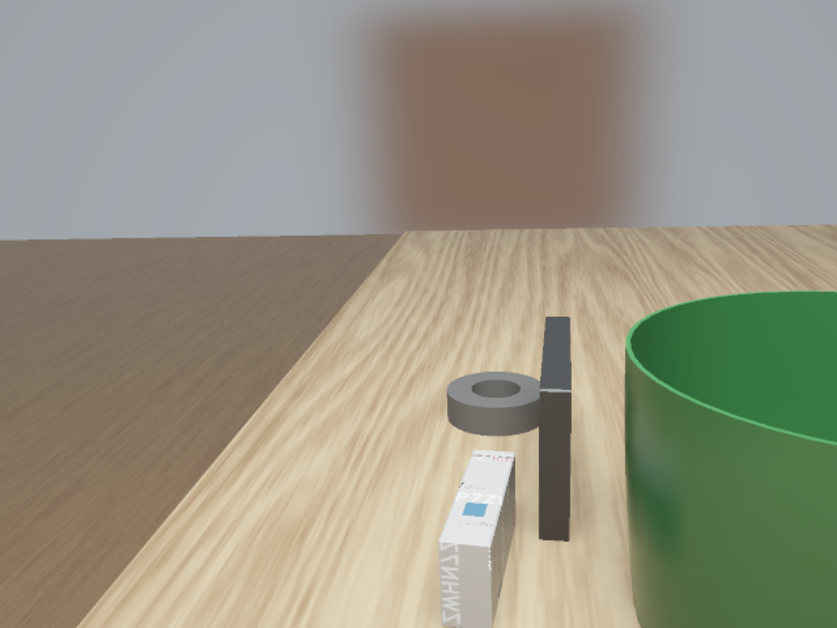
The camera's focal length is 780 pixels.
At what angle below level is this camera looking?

16 degrees

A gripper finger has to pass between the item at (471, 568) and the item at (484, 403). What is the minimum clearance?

9.9cm

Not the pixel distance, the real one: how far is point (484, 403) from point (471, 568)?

18.7cm

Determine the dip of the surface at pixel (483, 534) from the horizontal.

1 degree

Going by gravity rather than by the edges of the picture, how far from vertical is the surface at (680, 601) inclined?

4 degrees

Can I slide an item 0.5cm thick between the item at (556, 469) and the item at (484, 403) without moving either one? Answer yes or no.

Yes

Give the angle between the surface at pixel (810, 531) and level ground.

88 degrees

